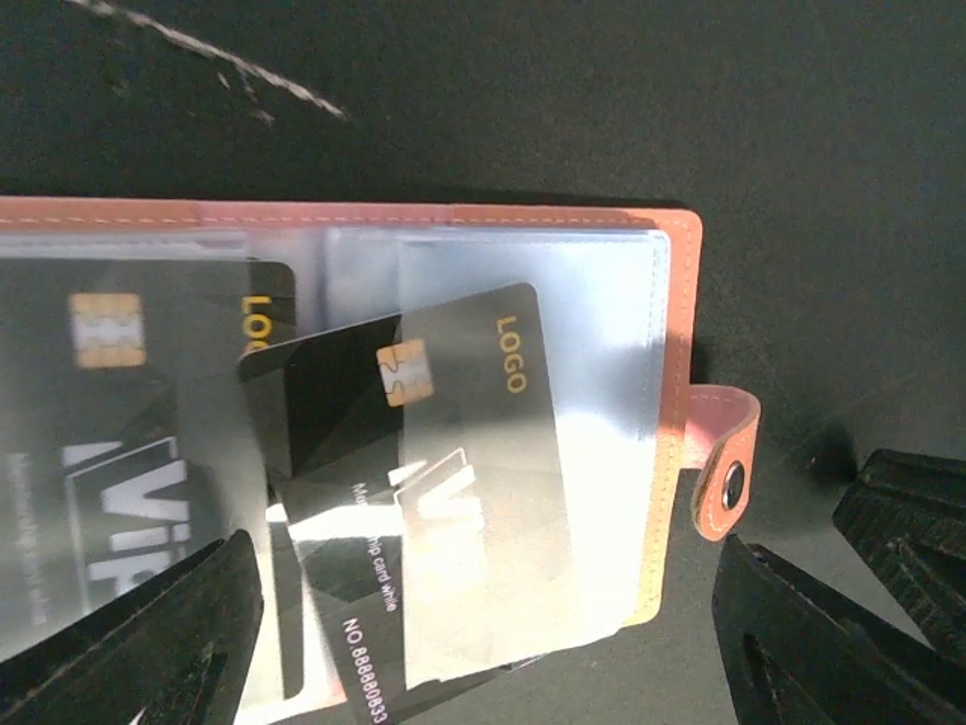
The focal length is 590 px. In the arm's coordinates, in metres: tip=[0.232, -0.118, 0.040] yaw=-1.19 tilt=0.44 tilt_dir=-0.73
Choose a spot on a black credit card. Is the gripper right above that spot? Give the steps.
Black credit card: at (408, 431)
Going straight down, the gripper lands at: (442, 507)
Offset right in the image ≈ -0.006 m
Offset up in the image ≈ 0.017 m
Image right, in the arm's axes = (cos(yaw), sin(yaw)) = (cos(-1.19), sin(-1.19)) = (0.372, -0.928)
Image up, in the arm's axes = (-sin(yaw), cos(yaw)) = (0.928, 0.372)
Move = offset right × image right + offset up × image up = -0.006 × (0.372, -0.928) + 0.017 × (0.928, 0.372) = (0.014, 0.012) m
Target = tip + move = (0.232, -0.118) + (0.014, 0.012) = (0.246, -0.106) m
Length of the move = √(0.014² + 0.012²) = 0.018 m
Lined up (within 0.02 m)? 0.018 < 0.02, so yes
